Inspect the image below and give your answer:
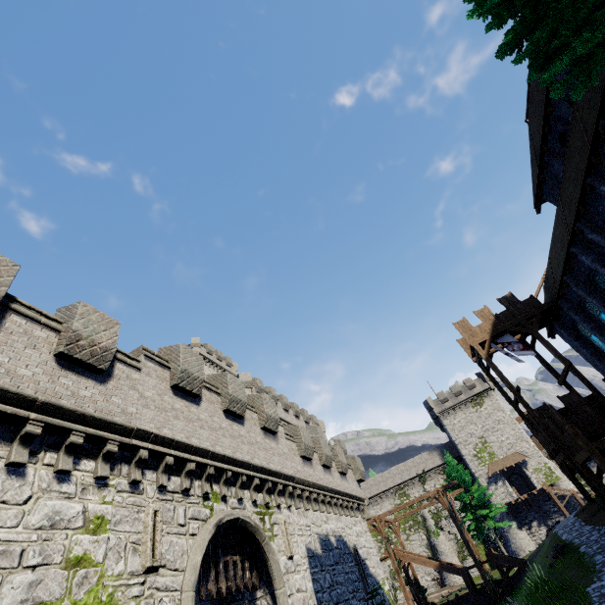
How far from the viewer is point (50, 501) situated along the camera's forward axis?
707 centimetres

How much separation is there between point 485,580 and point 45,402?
31.2 metres

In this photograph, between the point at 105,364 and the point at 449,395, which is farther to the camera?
the point at 449,395

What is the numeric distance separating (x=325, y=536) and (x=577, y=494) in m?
42.1

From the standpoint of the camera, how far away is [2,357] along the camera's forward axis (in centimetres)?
724

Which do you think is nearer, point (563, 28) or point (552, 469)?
point (563, 28)

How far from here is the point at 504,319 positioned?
2406cm

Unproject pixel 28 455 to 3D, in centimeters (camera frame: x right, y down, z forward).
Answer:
(-613, 343, 716)

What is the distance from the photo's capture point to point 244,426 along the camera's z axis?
14715 millimetres

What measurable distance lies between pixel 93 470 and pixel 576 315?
28356 mm

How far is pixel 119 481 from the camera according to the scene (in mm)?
8623

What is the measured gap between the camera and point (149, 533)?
8.47 metres

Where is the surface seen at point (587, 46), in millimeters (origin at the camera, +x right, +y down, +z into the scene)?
(7294, -6541, 7854)

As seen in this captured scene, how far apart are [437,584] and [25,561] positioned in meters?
57.5

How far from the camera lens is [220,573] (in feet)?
35.4

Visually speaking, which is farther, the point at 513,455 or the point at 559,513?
the point at 513,455

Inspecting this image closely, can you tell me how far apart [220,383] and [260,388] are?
21.9m

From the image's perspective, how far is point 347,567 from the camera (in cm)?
1757

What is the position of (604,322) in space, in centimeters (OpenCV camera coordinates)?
(1966, 127, 2013)

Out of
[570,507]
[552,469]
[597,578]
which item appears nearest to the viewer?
[597,578]

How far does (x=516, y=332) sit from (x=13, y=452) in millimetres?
29054

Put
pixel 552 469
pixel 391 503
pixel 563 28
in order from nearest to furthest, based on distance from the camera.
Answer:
1. pixel 563 28
2. pixel 552 469
3. pixel 391 503

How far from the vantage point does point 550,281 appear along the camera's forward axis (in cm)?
2428
